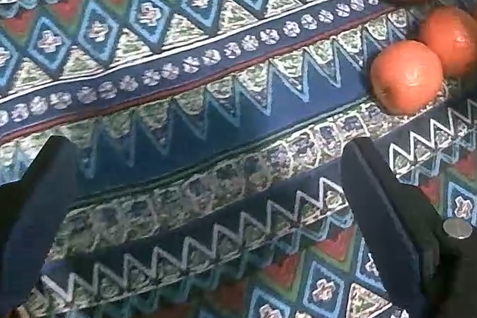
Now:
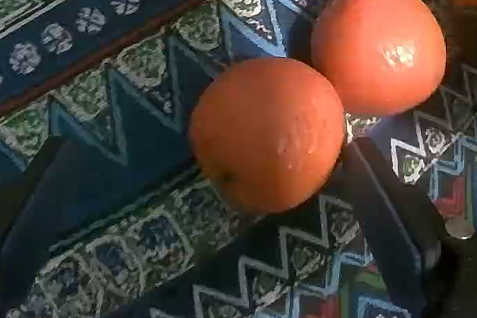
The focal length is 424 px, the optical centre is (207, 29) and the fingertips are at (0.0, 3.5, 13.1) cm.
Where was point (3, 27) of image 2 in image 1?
[237, 27]
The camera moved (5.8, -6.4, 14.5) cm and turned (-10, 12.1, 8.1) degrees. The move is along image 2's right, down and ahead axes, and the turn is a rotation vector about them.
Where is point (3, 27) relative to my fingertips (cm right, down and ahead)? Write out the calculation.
Same point in image 1: (237, 27)
Lens distortion: too large to triangulate
Depth ≈ 14.0 cm
Right of the camera ≈ -7.4 cm
Down from the camera ≈ 0.0 cm
Offset = (right, down, depth) − fingertips = (-7.4, 0.0, 14.0) − (0.0, 3.5, 13.1) = (-7.4, -3.5, 0.9) cm
If I closed now, would that point be between the fingertips? no
